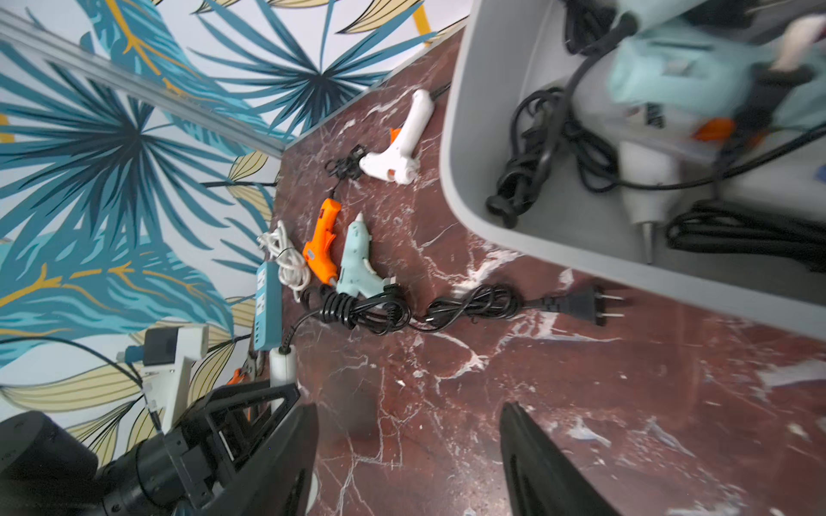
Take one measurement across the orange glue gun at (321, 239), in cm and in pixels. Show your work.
Physical size ≈ 11.9 cm
Opposite edges: (319, 279), (323, 202)
Apparent size = sqrt((323 - 319)^2 + (279 - 202)^2) = 77 px
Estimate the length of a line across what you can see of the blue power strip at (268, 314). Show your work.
Physical size ≈ 16.2 cm
Opposite edges: (267, 350), (270, 261)
Apparent size = sqrt((270 - 267)^2 + (350 - 261)^2) = 89 px
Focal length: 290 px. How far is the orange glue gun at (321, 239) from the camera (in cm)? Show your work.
Depth = focal length * physical size / apparent size = 290 * 11.9 / 77 = 44.8 cm
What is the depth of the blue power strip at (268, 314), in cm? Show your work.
Depth = focal length * physical size / apparent size = 290 * 16.2 / 89 = 52.8 cm
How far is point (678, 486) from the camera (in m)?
0.170
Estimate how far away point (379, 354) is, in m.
0.361
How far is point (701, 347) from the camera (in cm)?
17.5
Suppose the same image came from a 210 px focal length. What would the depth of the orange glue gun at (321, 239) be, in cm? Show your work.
Depth = focal length * physical size / apparent size = 210 * 11.9 / 77 = 32.5 cm
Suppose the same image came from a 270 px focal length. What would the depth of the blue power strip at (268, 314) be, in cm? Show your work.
Depth = focal length * physical size / apparent size = 270 * 16.2 / 89 = 49.1 cm
